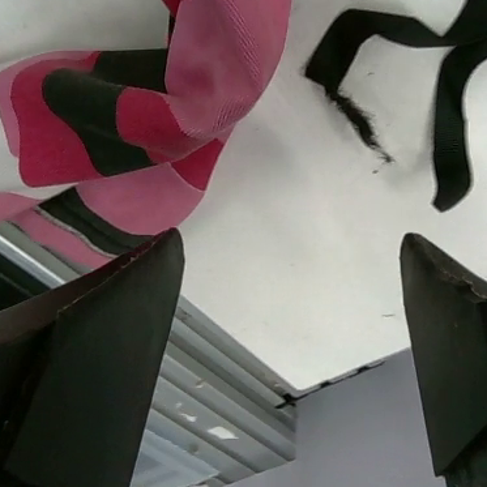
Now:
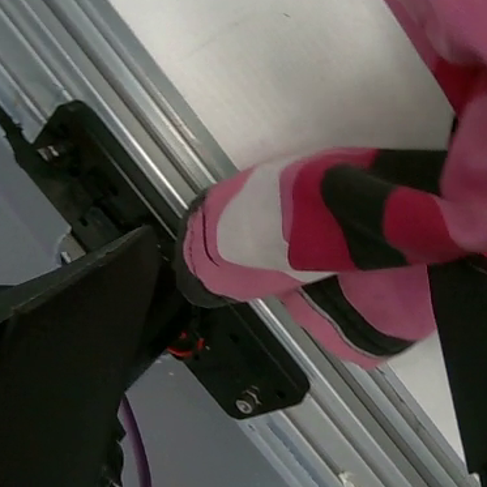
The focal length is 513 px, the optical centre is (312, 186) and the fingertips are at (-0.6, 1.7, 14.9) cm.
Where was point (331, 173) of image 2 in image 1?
[53, 79]
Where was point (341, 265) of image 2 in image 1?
[82, 174]
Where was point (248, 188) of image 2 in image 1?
out of view
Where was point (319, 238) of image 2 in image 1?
[53, 149]
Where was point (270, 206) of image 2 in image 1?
out of view
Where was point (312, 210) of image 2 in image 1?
[40, 121]
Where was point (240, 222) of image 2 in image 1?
out of view
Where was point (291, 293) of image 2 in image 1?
[27, 213]
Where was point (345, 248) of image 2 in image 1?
[85, 155]
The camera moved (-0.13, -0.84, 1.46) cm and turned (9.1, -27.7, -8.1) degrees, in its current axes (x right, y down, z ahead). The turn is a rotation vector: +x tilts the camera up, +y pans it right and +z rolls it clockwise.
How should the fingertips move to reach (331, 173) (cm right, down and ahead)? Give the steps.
Match in image 1: (53, 79)
Lens distortion: too large to triangulate
Depth by eye: about 14.5 cm
Right of the camera = (x - centre x) * depth / focal length = (331 - 312) * 14.5 / 513 = 0.5 cm
Down from the camera = (y - centre y) * depth / focal length = (173 - 186) * 14.5 / 513 = -0.4 cm
Offset = (right, down, depth) - fingertips = (0.5, -0.4, 14.5) - (-0.6, 1.7, 14.9) = (1.1, -2.1, -0.4) cm
Between the fingers? maybe
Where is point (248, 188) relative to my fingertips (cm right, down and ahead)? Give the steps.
Match in image 1: out of view, so can't triangulate
Depth by eye: about 17.6 cm
Right of the camera = (x - centre x) * depth / focal length = (248 - 312) * 17.6 / 513 = -2.2 cm
Down from the camera = (y - centre y) * depth / focal length = (188 - 186) * 17.6 / 513 = 0.1 cm
Offset = (right, down, depth) - fingertips = (-2.2, 0.1, 17.6) - (-0.6, 1.7, 14.9) = (-1.6, -1.6, 2.7) cm
Between the fingers? no
